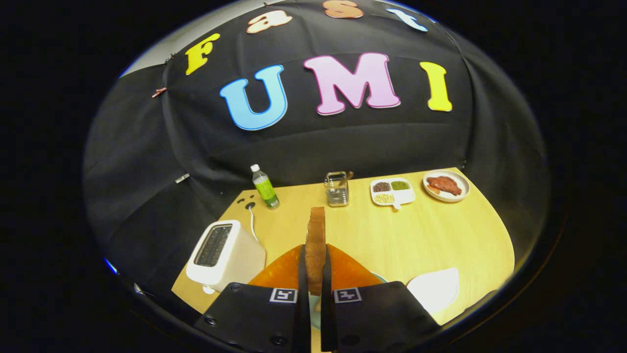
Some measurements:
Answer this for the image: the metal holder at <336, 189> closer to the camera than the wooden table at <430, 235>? No.
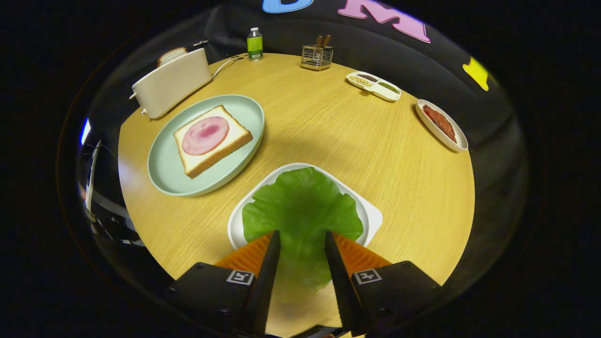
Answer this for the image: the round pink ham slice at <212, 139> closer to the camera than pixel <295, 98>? Yes.
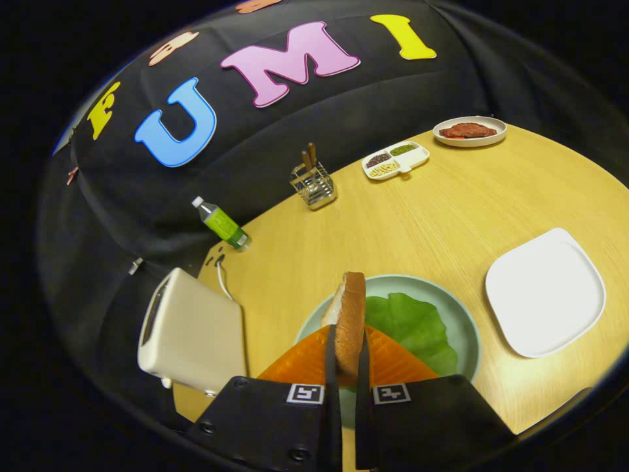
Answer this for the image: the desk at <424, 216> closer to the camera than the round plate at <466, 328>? No.
